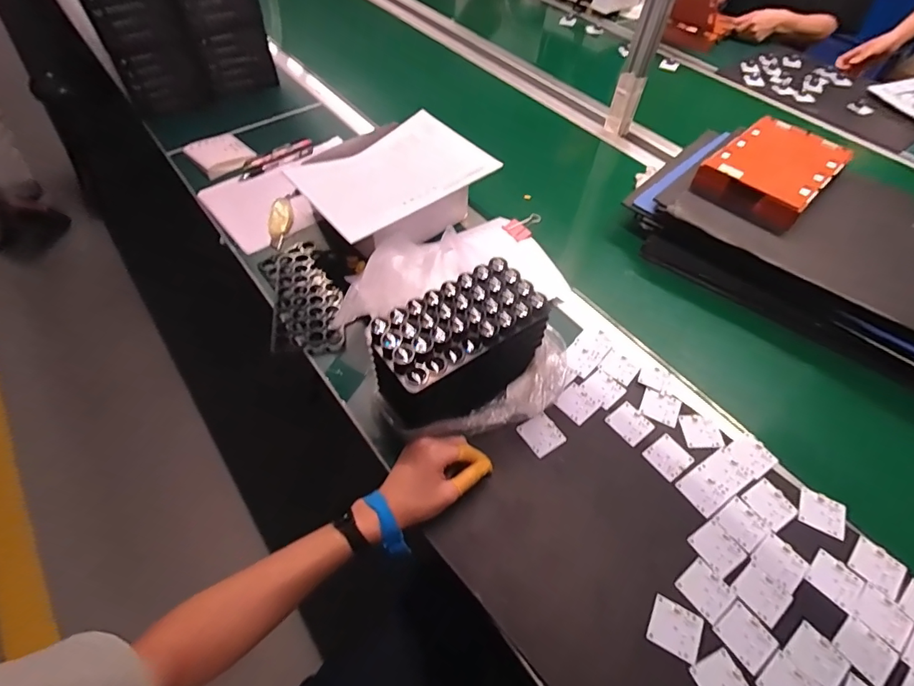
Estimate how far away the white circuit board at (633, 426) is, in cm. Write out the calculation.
Opposite edges: (615, 409), (645, 437)
Real size ~ 5.4 cm
Size in pixels = sqrt((645 - 615)**2 + (437 - 409)**2) = 41 px
Focal length ~ 470 px
Depth = focal length * real size / size in pixels = 470 * 5.4 / 41 = 61.9 cm
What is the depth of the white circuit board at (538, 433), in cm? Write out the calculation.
Opposite edges: (528, 420), (553, 450)
Real size ~ 5.0 cm
Size in pixels = sqrt((553 - 528)**2 + (450 - 420)**2) = 39 px
Depth = focal length * real size / size in pixels = 470 * 5.0 / 39 = 60.3 cm
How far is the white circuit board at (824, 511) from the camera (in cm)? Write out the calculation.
Opposite edges: (798, 502), (845, 524)
Real size ~ 6.1 cm
Size in pixels = sqrt((845 - 798)**2 + (524 - 502)**2) = 52 px
Depth = focal length * real size / size in pixels = 470 * 6.1 / 52 = 55.1 cm
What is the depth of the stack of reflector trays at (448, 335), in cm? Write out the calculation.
Opposite edges: (378, 393), (551, 306)
Real size ~ 23.8 cm
Size in pixels = sqrt((551 - 378)**2 + (393 - 306)**2) = 194 px
Depth = focal length * real size / size in pixels = 470 * 23.8 / 194 = 57.7 cm
